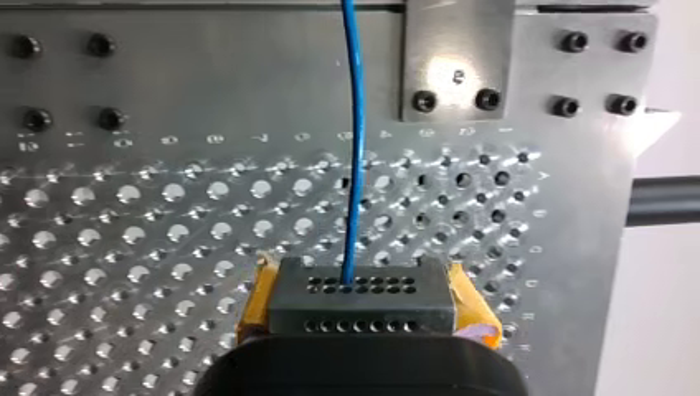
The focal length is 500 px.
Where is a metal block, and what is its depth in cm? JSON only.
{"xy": [458, 30], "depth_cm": 22.4}
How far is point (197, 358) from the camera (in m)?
0.259
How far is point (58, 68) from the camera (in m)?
0.211
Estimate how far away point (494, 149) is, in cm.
24.7
